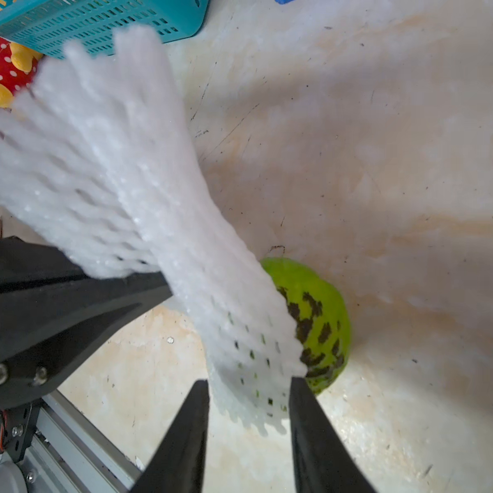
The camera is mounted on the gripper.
The approach-axis offset between the TCP and the blue basket at <36, 23> is 12.0 in.
The horizontal and vertical correction to target the blue basket at <36, 23> is 9.0 in to the left and 6.0 in up.
